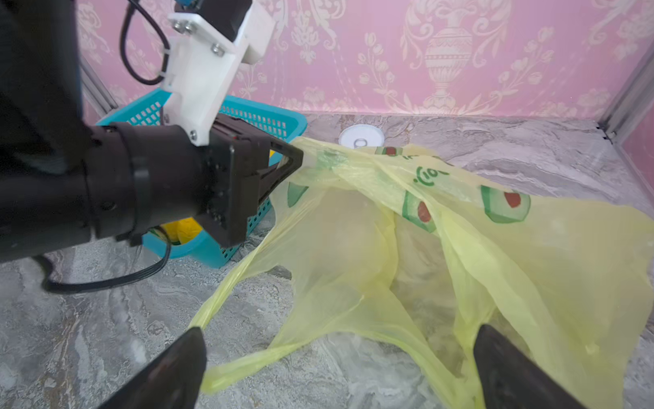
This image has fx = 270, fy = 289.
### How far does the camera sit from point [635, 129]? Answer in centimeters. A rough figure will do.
Roughly 47 cm.

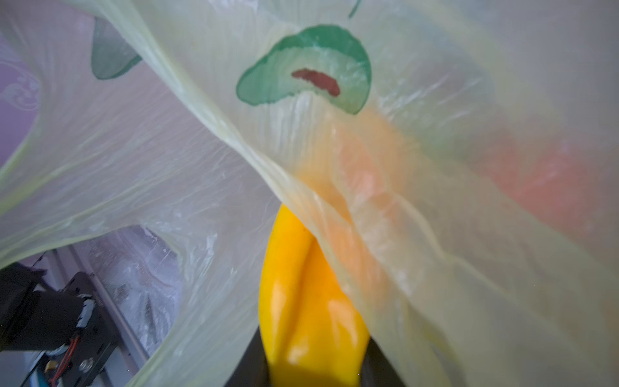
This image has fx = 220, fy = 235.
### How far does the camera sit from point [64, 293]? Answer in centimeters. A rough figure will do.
Roughly 31 cm.

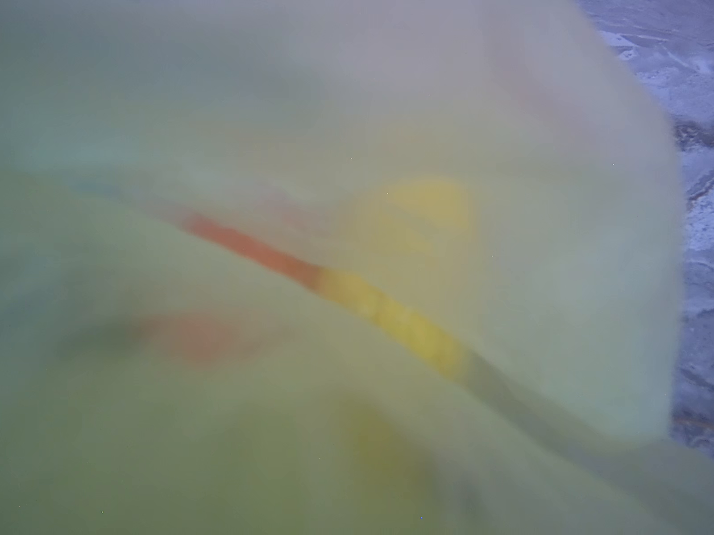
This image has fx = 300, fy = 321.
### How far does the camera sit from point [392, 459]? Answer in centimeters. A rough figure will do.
Roughly 14 cm.

